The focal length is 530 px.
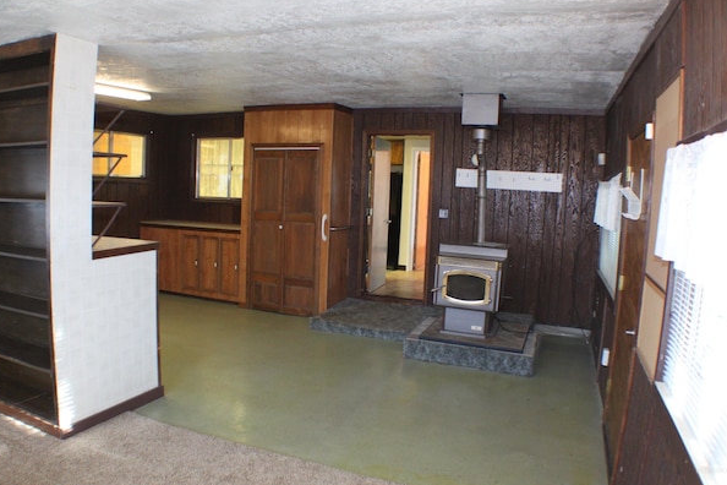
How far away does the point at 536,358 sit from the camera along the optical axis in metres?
4.66

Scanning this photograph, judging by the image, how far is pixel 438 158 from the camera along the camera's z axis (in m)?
5.82

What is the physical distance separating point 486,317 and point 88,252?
10.3ft

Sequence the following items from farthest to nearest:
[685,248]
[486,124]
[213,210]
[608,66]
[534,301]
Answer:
[213,210] → [534,301] → [486,124] → [608,66] → [685,248]

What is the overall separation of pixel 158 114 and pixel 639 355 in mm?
6696

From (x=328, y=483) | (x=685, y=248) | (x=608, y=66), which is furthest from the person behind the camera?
(x=608, y=66)

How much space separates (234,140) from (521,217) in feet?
12.5

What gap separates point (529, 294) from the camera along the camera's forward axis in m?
5.71

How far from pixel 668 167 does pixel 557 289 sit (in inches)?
155

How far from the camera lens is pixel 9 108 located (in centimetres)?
348

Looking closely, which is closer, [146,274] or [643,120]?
[643,120]

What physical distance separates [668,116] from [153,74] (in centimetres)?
380

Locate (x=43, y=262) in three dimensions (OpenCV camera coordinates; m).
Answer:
(-2.08, 0.13, 3.44)

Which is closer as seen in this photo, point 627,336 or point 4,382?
point 627,336

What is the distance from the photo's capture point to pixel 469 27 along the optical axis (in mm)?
2744

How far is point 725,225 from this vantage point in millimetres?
1177

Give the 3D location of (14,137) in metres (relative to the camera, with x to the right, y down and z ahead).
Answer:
(-2.28, -0.68, 3.45)

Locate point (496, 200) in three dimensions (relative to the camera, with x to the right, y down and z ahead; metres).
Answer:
(1.43, -0.46, 5.72)

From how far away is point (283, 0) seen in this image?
2.45 meters

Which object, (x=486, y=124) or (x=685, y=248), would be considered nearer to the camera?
(x=685, y=248)

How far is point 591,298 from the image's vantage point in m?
5.51

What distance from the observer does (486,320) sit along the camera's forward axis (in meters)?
4.65

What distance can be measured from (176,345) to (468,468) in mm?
2946
